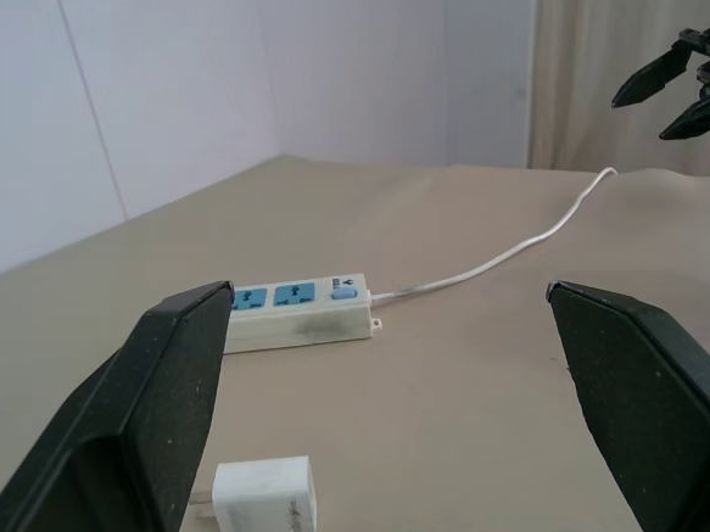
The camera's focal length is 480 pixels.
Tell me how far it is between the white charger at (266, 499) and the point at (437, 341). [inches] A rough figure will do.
7
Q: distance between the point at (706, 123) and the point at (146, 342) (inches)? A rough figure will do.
17
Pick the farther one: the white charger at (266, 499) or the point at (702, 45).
point at (702, 45)
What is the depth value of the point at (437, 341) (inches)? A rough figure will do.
14
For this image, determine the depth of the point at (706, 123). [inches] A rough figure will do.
15
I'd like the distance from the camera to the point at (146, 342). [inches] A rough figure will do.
3
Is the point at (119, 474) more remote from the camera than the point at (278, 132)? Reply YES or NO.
NO
